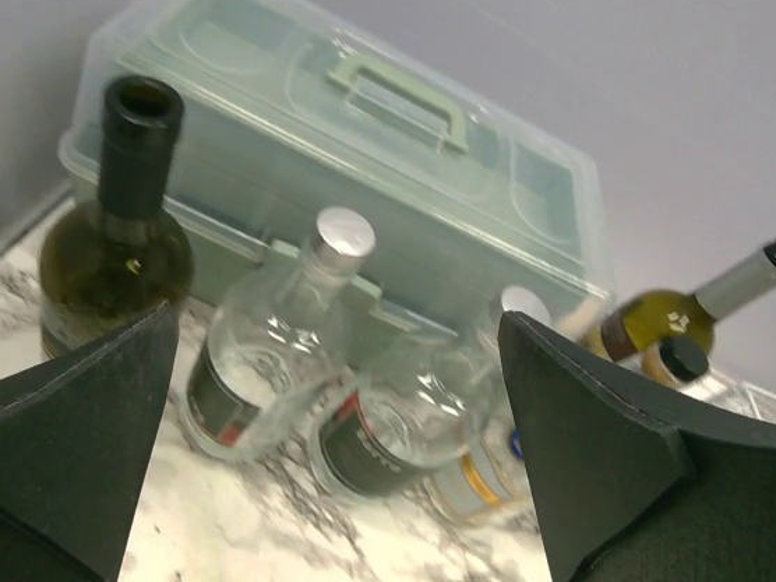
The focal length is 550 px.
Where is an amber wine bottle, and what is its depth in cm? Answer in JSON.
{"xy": [116, 257], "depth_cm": 25.5}
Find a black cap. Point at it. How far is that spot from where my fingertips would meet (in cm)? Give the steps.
Where the fingertips would meet: at (337, 323), depth ≈ 14.9 cm
Black cap: at (684, 357), depth ≈ 31.3 cm
Forward = object depth − fingertip depth = 31.3 − 14.9 = 16.4 cm
Right of the fingertips ≈ 19.3 cm
Down from the fingertips ≈ 4.1 cm
Total distance = √(forward² + right² + down²) = √(16.4² + 19.3² + 4.1²) = 25.7 cm
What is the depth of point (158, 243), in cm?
26.4
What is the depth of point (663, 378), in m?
0.319
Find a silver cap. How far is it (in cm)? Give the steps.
Pixel: (344, 240)
Edges: (314, 232), (374, 246)
Apparent span = √((374 − 314)² + (246 − 232)²) = 62 px
Physical span ≈ 3.2 cm
Depth = focal length × physical span / apparent span = 550 × 3.2 / 62 = 28.4 cm
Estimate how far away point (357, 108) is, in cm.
40.4
